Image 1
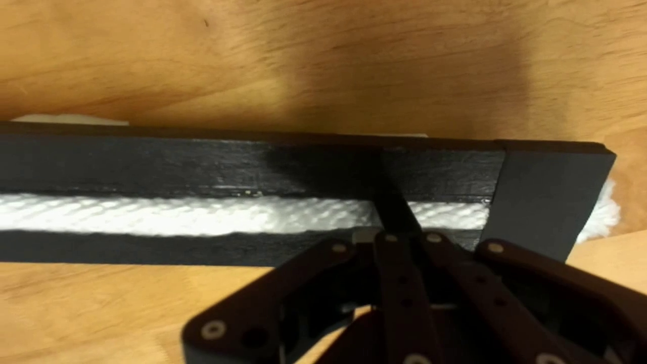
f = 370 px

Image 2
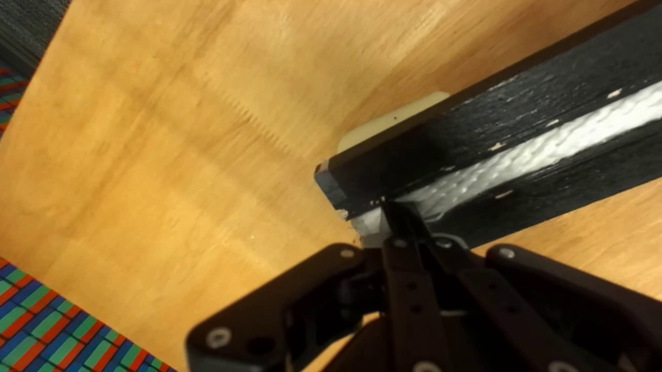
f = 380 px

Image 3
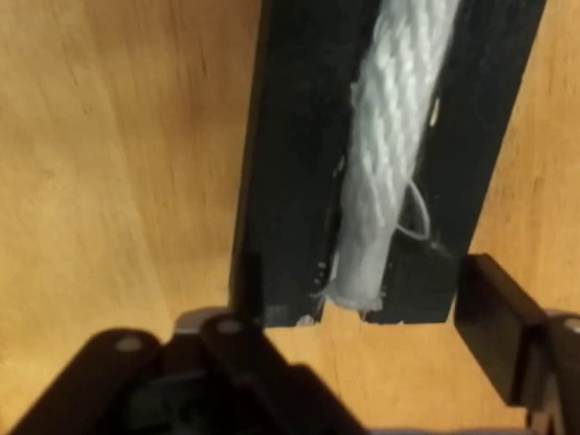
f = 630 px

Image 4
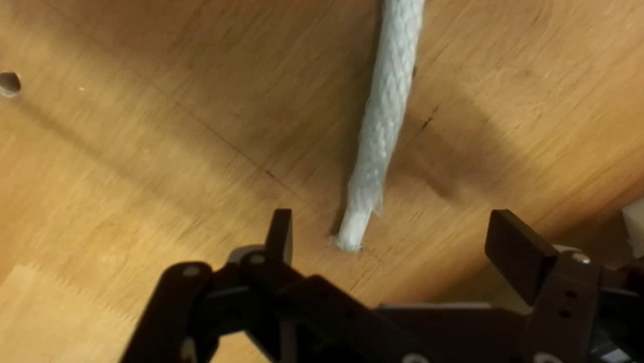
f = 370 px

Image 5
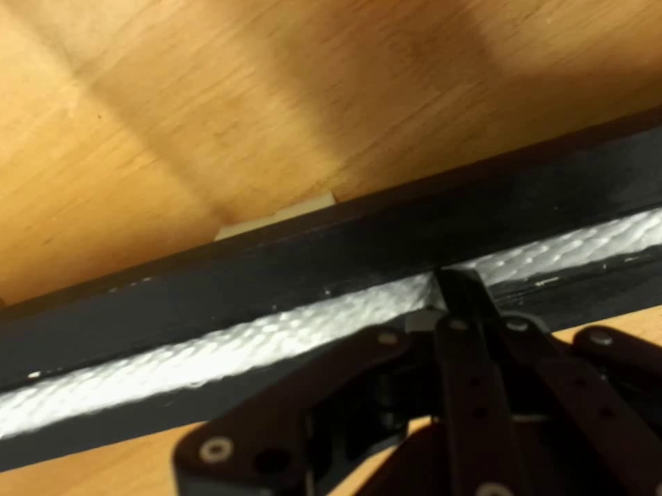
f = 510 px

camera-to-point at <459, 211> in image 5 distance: 15.3 cm
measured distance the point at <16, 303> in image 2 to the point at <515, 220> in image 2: 68.8 cm
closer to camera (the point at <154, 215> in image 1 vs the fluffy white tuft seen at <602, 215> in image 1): The point at <154, 215> in image 1
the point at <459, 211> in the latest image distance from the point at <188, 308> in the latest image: 9.5 cm
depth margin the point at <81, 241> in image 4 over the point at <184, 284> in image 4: 9.1 cm
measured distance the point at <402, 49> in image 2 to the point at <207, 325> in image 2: 15.9 cm
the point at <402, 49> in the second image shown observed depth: 19.2 cm
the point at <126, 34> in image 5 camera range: 18.3 cm
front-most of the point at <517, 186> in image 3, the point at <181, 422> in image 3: The point at <181, 422> in image 3
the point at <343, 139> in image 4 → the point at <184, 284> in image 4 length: 10.4 cm
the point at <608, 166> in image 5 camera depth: 14.3 cm
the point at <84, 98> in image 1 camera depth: 19.6 cm
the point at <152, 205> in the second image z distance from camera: 24.8 cm
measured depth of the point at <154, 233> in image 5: 22.6 cm
